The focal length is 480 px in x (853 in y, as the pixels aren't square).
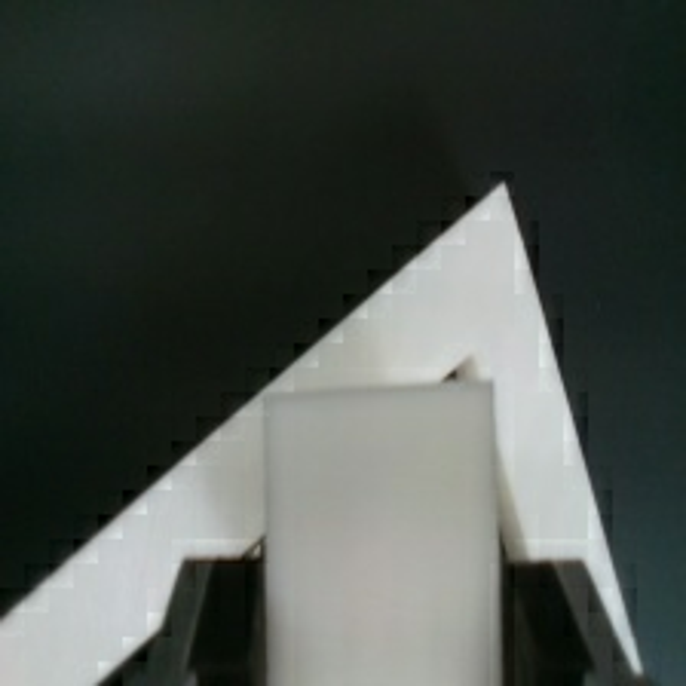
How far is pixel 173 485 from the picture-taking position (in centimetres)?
13.2

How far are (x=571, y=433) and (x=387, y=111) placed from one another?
0.262 feet

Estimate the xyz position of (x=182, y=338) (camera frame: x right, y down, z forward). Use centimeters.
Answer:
(-5.5, 0.0, 16.1)

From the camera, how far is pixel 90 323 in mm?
161

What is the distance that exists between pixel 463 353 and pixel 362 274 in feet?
0.137

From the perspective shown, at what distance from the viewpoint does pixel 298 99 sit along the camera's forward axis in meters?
0.161

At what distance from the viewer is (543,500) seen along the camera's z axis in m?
0.133

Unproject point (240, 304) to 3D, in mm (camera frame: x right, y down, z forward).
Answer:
(-36, -6, 161)

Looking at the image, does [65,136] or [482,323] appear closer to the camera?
[482,323]

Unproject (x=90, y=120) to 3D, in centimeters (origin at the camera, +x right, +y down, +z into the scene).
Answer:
(-8.5, -4.0, 16.1)

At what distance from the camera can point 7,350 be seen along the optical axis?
16.1 centimetres

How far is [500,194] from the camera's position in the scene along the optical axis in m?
0.134

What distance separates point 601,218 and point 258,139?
115 mm

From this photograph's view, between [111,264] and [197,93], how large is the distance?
43 mm

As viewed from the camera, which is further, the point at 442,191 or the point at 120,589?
the point at 442,191

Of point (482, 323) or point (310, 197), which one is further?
point (310, 197)

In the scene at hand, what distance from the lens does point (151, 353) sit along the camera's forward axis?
161 mm

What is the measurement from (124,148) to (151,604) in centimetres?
8.4

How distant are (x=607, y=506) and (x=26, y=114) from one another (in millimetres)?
207

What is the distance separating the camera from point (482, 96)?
0.162m

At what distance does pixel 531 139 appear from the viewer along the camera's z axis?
162 millimetres
